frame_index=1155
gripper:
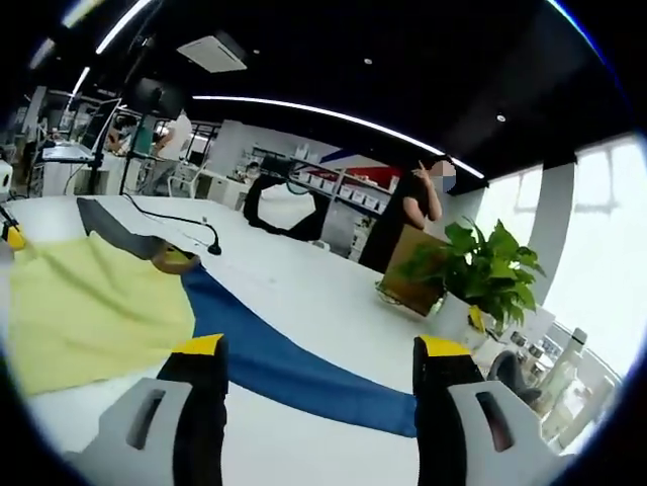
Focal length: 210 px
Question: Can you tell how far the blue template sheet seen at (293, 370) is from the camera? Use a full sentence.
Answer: The blue template sheet seen at (293, 370) lies at roughly 0.24 meters from the camera.

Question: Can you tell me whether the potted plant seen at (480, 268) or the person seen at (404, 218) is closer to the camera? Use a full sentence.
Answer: Of the potted plant seen at (480, 268) and the person seen at (404, 218), the lower depth value goes to the potted plant.

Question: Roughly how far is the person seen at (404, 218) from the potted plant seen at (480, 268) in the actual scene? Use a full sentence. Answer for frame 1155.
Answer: The estimated distance from the potted plant seen at (480, 268) to the person seen at (404, 218) is 1.00 meters.

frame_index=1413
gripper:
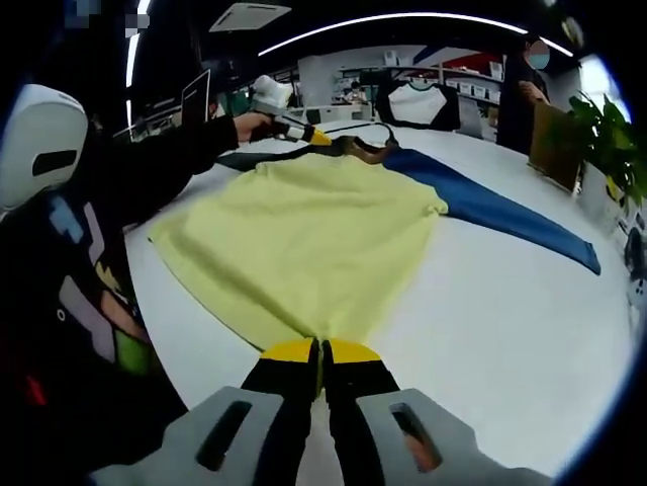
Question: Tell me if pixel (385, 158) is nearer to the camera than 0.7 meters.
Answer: Yes.

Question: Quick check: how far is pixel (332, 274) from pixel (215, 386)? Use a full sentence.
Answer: The estimated distance from pixel (215, 386) to pixel (332, 274) is 0.12 meters.

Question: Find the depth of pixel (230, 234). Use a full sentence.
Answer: Pixel (230, 234) is at a depth of 0.21 meters.

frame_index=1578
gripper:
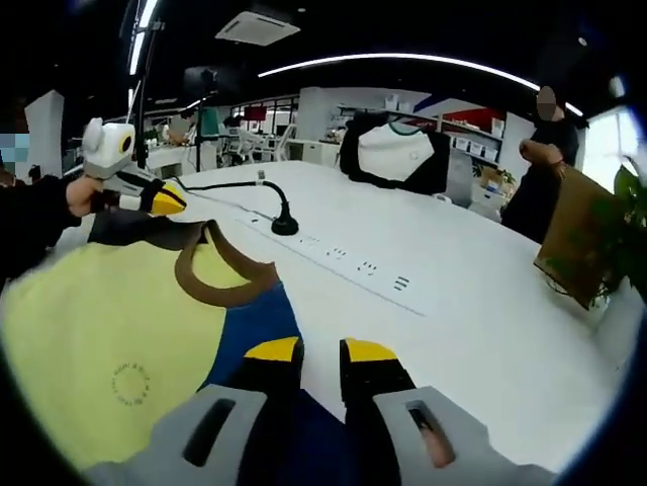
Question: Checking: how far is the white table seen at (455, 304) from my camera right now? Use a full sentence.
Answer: Measured from the camera, the white table seen at (455, 304) is 0.19 meters away.

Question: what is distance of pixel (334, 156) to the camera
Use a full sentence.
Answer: Along the camera's viewing axis, pixel (334, 156) is 3.33 meters out.

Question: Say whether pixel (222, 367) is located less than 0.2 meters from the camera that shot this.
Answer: Yes.

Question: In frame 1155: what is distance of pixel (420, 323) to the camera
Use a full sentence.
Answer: The camera depth at pixel (420, 323) is 0.55 meters.

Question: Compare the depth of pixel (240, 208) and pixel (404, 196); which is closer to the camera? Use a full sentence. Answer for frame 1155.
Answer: Of pixel (240, 208) and pixel (404, 196), the one in front from the camera's view is pixel (404, 196).

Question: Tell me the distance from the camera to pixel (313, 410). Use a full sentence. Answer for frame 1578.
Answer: Pixel (313, 410) is at a depth of 0.09 meters.

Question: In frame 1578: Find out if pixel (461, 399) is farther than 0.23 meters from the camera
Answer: No.

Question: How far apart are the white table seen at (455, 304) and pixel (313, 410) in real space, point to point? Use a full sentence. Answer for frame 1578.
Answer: The estimated distance from pixel (313, 410) to the white table seen at (455, 304) is 0.18 meters.

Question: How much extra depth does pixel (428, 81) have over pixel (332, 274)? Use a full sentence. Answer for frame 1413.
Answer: Subtracting the depth of pixel (332, 274) from that of pixel (428, 81) gives 3.13 meters.

